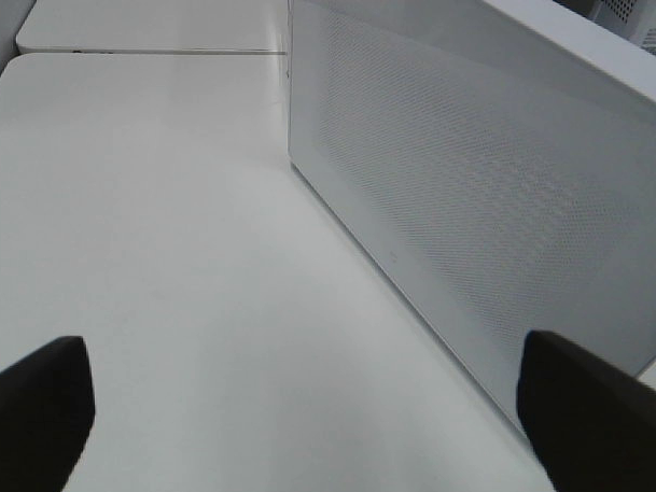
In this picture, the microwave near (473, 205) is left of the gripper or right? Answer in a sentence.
Relative to the end effector, the microwave near (473, 205) falls on the right.
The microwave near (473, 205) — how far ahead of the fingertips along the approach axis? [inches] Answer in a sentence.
The approach-axis offset between the TCP and the microwave near (473, 205) is 7.9 in.
